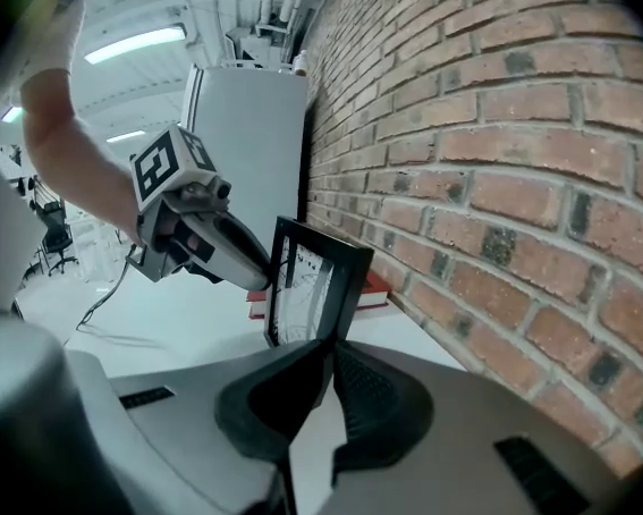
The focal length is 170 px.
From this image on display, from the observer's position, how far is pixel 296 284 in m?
0.137

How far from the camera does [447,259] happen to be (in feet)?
0.690

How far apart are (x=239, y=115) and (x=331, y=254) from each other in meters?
0.855

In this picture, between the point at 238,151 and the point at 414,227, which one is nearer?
the point at 414,227

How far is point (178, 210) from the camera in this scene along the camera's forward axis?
0.130 metres

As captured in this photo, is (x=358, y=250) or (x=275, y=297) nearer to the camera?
(x=358, y=250)

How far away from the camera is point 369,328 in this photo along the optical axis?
0.253m

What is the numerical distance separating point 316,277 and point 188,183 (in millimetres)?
159

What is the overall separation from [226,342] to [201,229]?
158 millimetres

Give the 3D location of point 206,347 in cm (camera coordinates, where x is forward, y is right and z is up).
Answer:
(19.2, -15.4, -12.0)

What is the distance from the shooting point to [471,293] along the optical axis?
6.90 inches

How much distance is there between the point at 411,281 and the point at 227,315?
31.6cm

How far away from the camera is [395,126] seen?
0.277 meters

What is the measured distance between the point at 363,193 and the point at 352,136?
196mm

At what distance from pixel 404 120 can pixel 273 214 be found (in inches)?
26.32

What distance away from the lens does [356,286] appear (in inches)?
4.16

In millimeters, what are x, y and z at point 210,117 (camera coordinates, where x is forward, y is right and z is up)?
(544, -483, 595)

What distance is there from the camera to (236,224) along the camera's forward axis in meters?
0.198

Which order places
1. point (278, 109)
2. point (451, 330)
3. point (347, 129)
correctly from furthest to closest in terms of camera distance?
point (278, 109)
point (347, 129)
point (451, 330)

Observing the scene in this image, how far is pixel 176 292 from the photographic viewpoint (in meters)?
0.292

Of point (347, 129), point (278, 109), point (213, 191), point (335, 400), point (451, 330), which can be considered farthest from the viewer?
point (278, 109)

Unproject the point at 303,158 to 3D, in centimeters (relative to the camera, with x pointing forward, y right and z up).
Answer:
(94.7, -11.3, 59.4)
